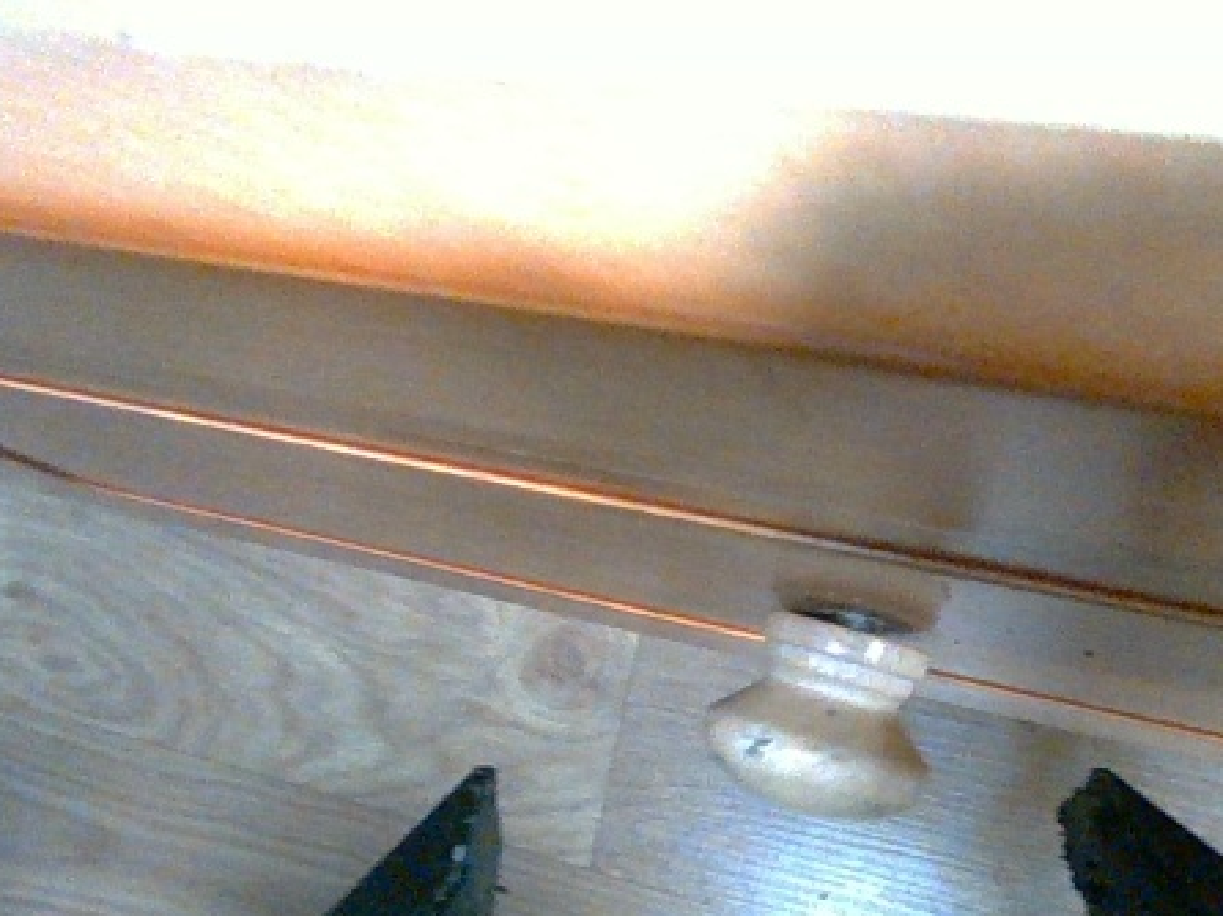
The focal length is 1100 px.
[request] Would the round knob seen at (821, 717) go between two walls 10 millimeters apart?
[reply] no
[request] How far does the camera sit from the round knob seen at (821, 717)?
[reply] It's 11.5 centimeters away.
